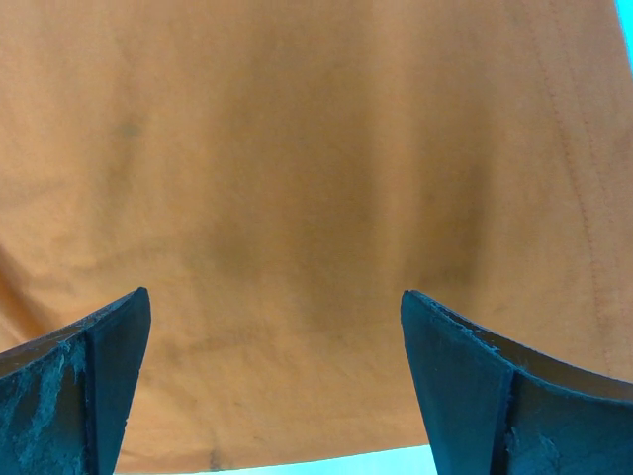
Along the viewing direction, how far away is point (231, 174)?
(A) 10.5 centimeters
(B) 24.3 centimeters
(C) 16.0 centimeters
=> C
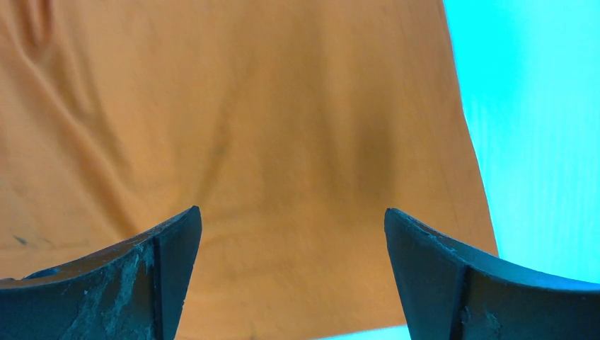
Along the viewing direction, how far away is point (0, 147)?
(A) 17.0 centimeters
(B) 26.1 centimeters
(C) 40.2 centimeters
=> B
